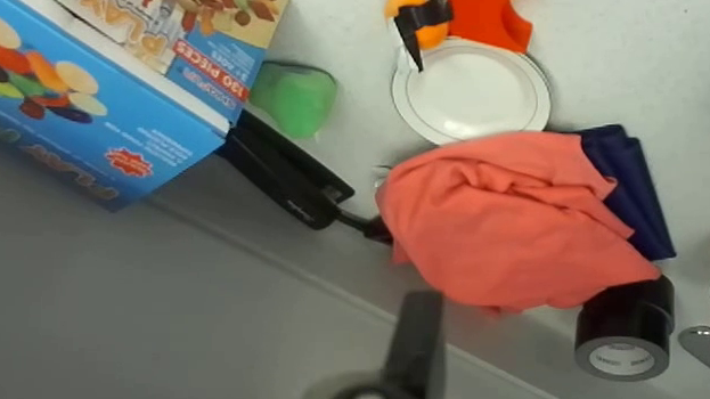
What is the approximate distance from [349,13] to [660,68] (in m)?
0.29

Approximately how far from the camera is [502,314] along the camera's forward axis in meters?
1.07

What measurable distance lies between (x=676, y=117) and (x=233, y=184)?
483mm

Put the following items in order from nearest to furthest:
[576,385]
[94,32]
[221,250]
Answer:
[94,32] < [221,250] < [576,385]

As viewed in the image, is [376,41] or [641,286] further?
[641,286]

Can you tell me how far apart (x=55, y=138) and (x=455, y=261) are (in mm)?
417

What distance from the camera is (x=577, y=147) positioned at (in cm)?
80.1

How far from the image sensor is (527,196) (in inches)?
33.59

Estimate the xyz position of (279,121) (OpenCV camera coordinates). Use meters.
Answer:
(-0.070, -0.076, 0.841)

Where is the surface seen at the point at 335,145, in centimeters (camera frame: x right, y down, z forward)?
(-1.9, -5.8, 92.3)

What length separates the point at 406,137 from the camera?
88.6cm

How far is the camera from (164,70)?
64.8cm

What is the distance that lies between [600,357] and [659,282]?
0.12m

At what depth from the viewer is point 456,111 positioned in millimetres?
810

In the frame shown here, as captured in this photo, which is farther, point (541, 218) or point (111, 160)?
point (541, 218)

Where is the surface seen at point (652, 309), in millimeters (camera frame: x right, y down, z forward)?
(353, 132, 953)

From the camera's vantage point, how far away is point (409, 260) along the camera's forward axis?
1.01 meters

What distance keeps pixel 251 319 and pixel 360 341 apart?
0.13m

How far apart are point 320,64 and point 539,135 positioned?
22.3cm

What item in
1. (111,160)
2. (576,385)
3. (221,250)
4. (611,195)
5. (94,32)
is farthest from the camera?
(576,385)

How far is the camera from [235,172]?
0.97 meters

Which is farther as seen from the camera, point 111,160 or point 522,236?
point 522,236

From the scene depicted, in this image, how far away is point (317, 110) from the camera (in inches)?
32.48
